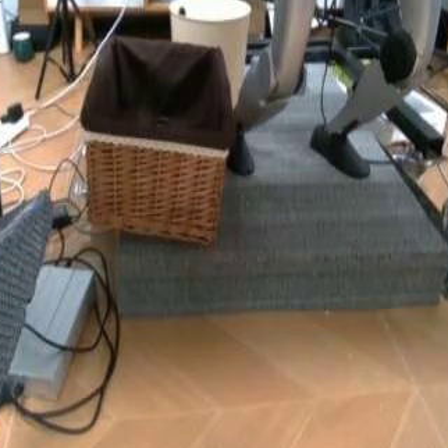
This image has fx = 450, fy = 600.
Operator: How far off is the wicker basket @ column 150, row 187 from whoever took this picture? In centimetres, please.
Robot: 99.3cm from the camera.
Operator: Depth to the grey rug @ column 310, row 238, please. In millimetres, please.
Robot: It's roughly 1076mm from the lens.
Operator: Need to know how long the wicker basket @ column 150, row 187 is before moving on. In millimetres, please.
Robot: 295mm.
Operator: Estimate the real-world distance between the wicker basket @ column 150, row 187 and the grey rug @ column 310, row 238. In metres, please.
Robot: I'd say 0.392m.
